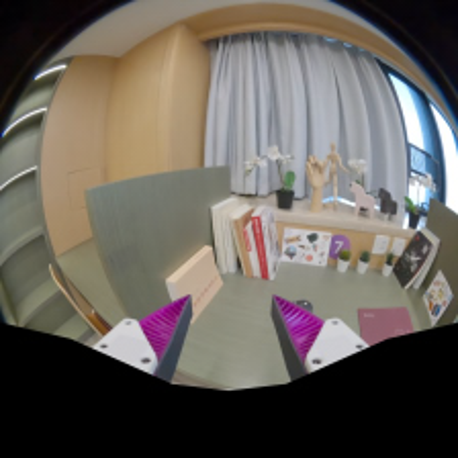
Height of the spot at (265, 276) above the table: 1.6cm.
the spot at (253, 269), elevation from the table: 4.1cm.
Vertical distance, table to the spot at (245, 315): 0.0cm.
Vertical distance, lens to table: 41.4cm.
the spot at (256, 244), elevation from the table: 14.5cm.
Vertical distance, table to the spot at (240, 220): 22.6cm.
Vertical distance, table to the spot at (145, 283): 17.4cm.
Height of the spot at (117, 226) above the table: 32.6cm.
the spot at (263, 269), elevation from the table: 4.6cm.
